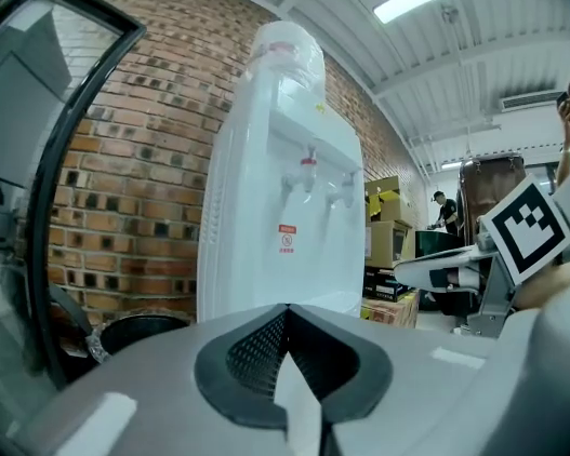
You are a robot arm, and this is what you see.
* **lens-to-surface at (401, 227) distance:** 78.3 cm
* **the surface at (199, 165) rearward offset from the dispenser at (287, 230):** 26.9 cm
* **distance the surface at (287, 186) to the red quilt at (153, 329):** Not in frame
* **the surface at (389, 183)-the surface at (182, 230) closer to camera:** The surface at (182, 230)
